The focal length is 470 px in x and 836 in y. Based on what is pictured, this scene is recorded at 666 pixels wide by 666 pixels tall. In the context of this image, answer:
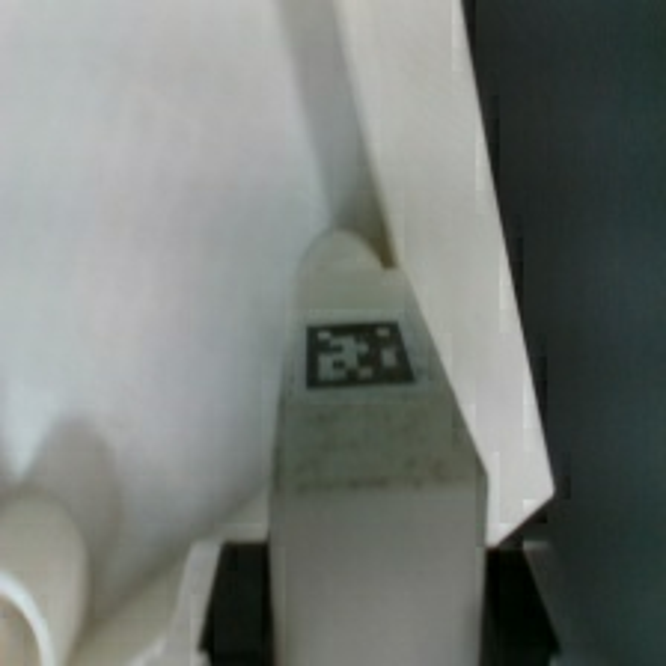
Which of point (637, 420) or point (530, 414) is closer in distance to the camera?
point (530, 414)

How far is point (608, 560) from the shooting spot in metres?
0.174

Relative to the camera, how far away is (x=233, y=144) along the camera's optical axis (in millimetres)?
140

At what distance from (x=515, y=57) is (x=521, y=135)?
1.3cm

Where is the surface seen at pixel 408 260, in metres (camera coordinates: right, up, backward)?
(0.018, 0.010, -0.122)

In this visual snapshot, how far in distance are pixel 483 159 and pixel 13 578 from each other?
0.144 meters

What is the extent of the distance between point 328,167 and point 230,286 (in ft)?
0.122

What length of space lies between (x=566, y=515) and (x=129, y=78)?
0.545 feet

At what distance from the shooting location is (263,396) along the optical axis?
15.4cm

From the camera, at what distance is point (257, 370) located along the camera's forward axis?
0.500 feet

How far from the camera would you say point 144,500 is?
0.158m

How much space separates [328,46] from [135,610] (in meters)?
0.120

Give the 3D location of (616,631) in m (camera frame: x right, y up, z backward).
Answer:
(0.107, -0.065, -0.180)

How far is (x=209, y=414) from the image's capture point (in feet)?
0.505

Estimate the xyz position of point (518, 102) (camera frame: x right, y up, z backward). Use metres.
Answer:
(0.056, 0.039, -0.145)

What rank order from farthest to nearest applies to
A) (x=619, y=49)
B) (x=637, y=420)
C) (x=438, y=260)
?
(x=637, y=420) → (x=619, y=49) → (x=438, y=260)

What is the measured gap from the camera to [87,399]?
15.1 cm

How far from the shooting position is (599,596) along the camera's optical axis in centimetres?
17.7

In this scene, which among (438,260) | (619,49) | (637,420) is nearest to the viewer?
(438,260)

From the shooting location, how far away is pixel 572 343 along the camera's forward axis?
0.159 metres

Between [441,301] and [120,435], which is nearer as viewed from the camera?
[441,301]

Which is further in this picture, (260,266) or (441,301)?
(260,266)
